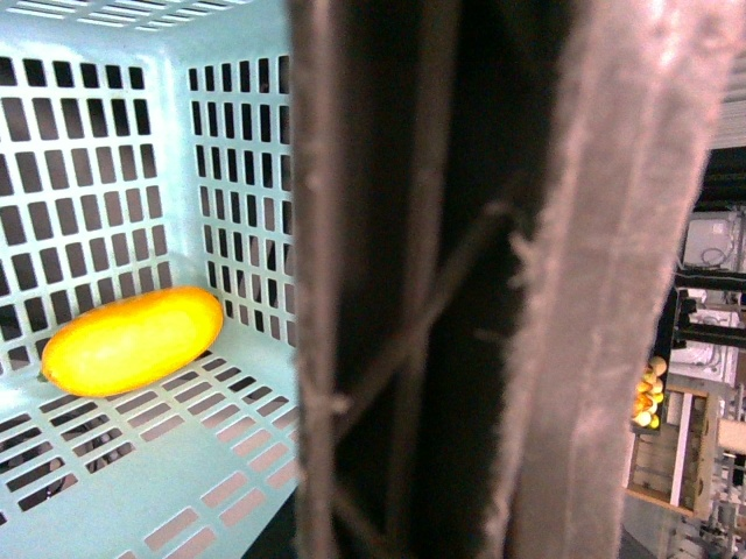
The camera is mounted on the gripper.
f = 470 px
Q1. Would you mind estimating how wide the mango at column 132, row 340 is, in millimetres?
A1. 58 mm

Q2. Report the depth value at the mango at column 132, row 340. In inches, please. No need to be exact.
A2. 11 in

